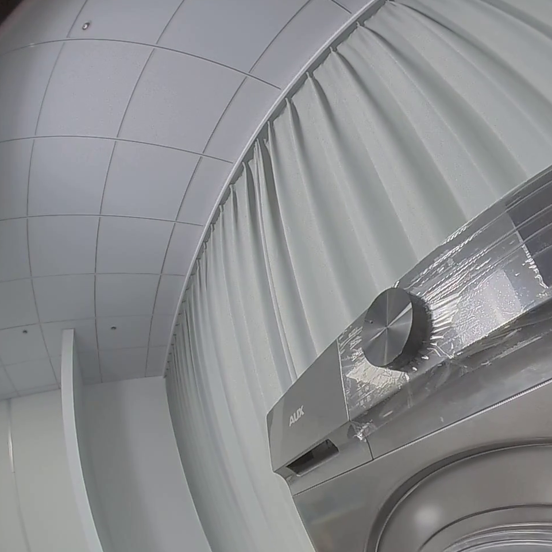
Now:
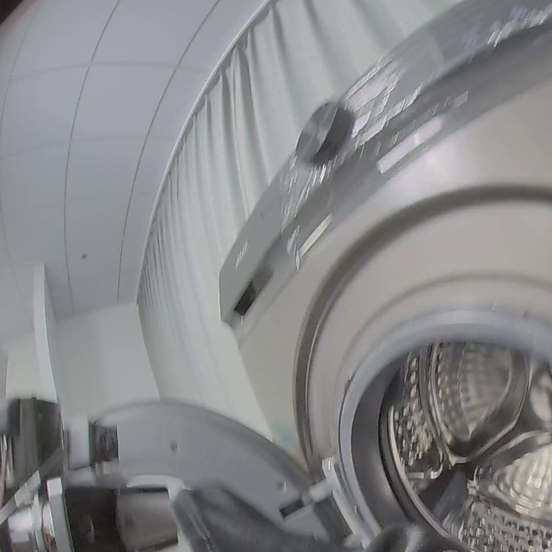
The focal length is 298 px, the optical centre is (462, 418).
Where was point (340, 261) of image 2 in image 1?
[418, 468]
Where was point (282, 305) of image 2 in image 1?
[349, 486]
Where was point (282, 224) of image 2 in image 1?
[349, 411]
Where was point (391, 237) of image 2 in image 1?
[476, 458]
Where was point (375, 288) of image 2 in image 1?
[457, 497]
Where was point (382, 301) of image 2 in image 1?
[465, 510]
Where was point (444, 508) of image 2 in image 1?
out of view
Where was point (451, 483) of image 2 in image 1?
out of view
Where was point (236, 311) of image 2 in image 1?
[291, 468]
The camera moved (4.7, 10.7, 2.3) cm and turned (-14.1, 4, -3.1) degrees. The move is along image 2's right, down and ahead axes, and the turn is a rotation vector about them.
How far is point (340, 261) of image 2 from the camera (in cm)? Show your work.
Match in image 1: (418, 468)
Lens distortion: too large to triangulate
Depth by eye: about 21.5 cm
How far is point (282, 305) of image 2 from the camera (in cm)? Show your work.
Match in image 1: (349, 486)
Lens distortion: too large to triangulate
Depth by eye: about 26.8 cm
